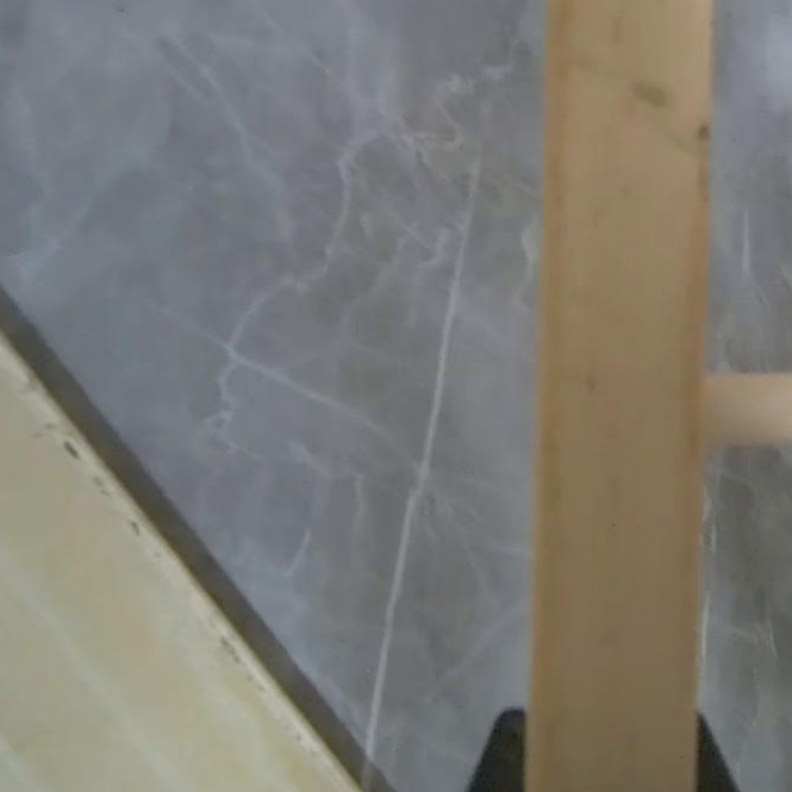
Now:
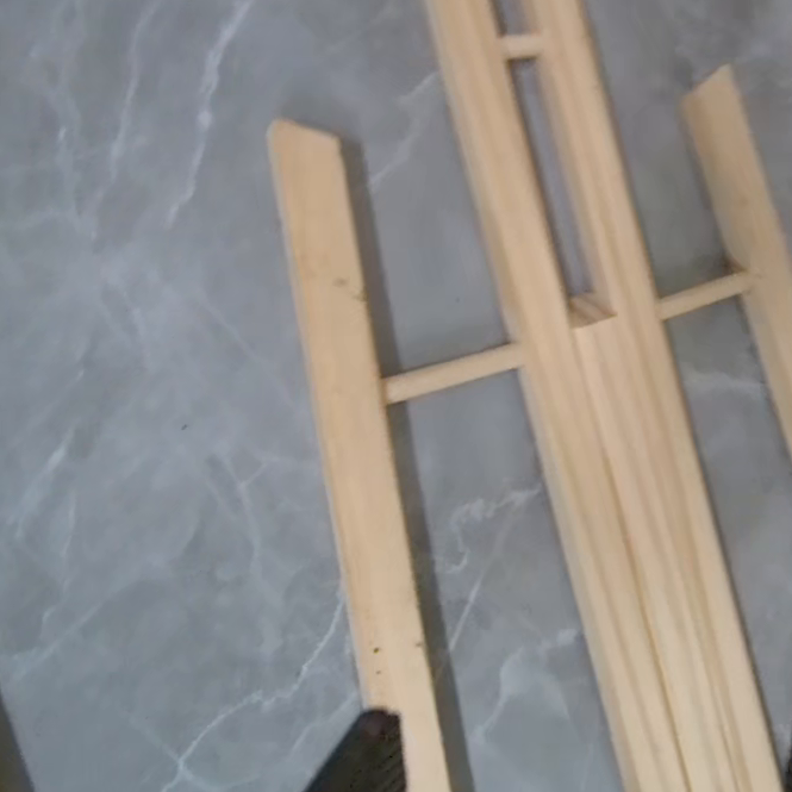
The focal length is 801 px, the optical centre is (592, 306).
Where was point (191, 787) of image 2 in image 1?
[249, 372]
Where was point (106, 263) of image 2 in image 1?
out of view
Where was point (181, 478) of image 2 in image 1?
[136, 62]
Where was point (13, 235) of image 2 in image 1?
out of view
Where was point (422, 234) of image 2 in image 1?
out of view
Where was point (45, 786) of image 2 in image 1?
[95, 382]
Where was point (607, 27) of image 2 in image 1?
out of view
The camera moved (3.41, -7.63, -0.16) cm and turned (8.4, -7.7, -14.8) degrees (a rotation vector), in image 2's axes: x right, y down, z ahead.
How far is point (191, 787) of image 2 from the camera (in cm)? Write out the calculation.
In image 1: (249, 372)
Lens distortion: small, but non-square pixels can throw off triangulation
Depth ≈ 17.3 cm
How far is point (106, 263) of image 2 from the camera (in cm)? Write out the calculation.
In image 1: out of view, so can't triangulate
Depth ≈ 17.6 cm
